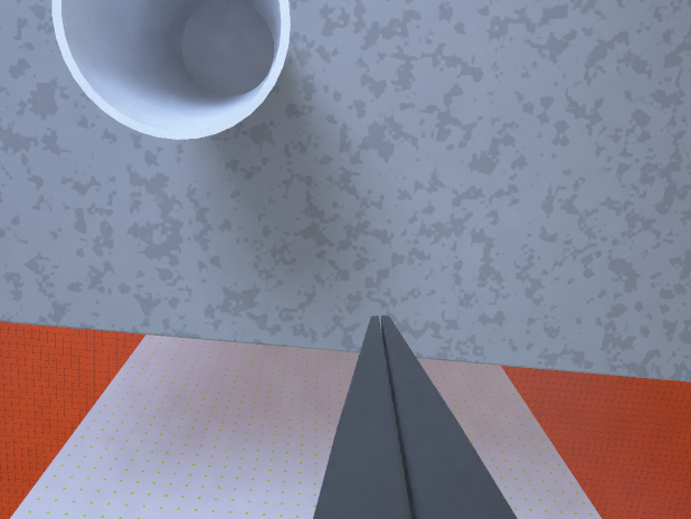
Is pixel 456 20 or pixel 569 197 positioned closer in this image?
pixel 456 20

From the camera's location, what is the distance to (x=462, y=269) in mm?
328

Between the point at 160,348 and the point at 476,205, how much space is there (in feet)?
2.838

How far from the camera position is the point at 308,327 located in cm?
33.4

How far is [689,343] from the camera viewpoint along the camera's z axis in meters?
0.348

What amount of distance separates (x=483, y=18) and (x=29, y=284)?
0.969ft

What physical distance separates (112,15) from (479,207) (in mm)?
209

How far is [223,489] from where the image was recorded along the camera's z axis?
2.311ft

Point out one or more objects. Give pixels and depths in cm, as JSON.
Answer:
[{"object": "cup", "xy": [172, 30], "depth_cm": 26.7}]

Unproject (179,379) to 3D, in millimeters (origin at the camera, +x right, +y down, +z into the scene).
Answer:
(-283, 205, 944)

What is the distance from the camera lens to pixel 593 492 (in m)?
1.315

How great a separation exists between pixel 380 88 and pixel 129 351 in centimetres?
103.2

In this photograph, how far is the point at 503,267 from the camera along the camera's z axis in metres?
0.328

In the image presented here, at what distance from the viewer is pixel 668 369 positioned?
352 mm

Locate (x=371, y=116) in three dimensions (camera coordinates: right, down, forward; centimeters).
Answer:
(1.4, -7.8, 30.0)

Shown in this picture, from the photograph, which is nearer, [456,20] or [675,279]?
[456,20]

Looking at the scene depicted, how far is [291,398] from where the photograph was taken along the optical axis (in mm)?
927
